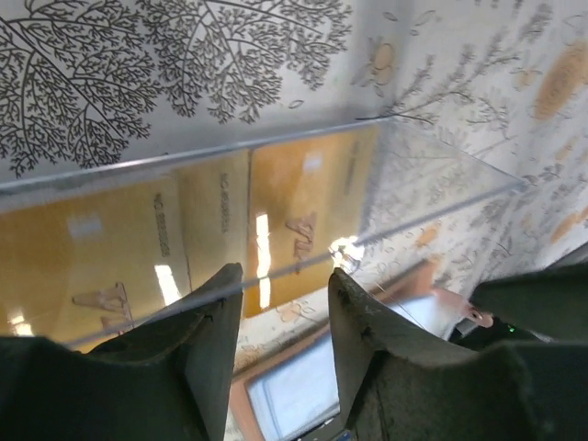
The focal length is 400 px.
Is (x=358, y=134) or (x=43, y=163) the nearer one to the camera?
(x=43, y=163)

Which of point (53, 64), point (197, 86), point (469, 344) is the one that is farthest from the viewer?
point (469, 344)

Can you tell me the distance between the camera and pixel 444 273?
300 mm

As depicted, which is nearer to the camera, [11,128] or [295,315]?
[11,128]

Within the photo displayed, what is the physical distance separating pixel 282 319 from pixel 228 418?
3.19 inches

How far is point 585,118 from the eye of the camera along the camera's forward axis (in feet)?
0.930

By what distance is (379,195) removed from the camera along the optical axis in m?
0.203

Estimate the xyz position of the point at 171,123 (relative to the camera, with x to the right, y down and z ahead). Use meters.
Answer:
(-0.038, -0.030, 0.120)

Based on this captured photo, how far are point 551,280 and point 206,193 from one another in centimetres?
12.7

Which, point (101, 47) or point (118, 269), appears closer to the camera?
point (101, 47)

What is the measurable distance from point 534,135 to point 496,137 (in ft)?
0.148

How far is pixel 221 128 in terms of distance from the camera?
13.1cm

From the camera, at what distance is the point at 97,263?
4.99 inches

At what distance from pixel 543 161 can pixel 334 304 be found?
24.3 cm

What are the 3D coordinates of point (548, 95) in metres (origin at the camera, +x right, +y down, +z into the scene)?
(0.153, -0.075, 0.237)

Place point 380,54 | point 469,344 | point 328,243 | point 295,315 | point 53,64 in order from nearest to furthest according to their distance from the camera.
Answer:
point 53,64, point 380,54, point 328,243, point 295,315, point 469,344

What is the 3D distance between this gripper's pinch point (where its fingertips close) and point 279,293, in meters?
0.052

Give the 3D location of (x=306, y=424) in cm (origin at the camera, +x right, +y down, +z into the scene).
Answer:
(0.9, 14.9, 28.7)

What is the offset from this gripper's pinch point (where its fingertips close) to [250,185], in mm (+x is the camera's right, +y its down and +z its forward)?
(-12, -34, -1)

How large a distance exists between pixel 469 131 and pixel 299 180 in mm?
110

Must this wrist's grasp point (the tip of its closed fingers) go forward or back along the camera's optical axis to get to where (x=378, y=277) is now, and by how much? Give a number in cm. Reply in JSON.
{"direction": "forward", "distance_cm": 9.7}

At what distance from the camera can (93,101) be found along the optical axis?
105 mm

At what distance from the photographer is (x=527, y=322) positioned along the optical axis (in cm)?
15.4

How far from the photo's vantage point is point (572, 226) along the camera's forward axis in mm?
419

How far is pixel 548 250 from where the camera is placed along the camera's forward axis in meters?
0.417

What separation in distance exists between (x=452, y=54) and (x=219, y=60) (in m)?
0.108

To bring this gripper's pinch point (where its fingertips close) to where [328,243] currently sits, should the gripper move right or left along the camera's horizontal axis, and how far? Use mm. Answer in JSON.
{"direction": "right", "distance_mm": 21}
